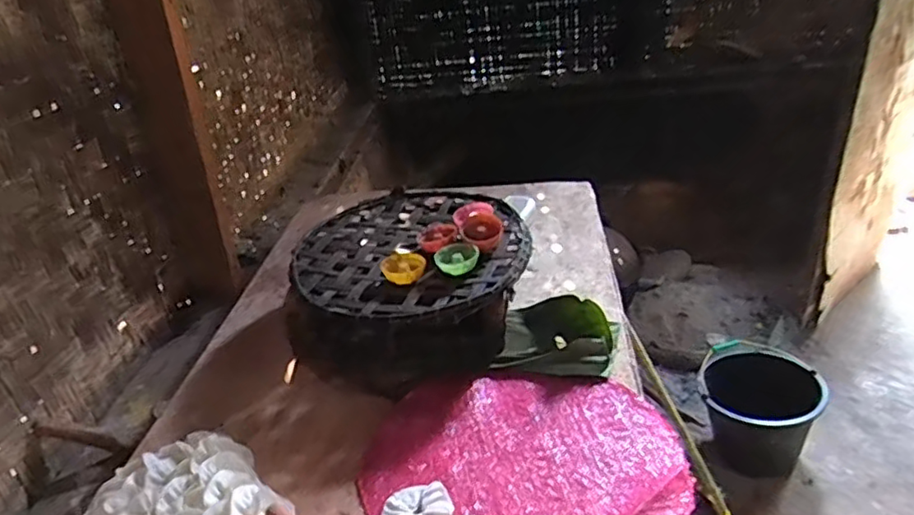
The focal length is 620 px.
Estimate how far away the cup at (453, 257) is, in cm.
88.9
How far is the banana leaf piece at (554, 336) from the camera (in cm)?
88.7
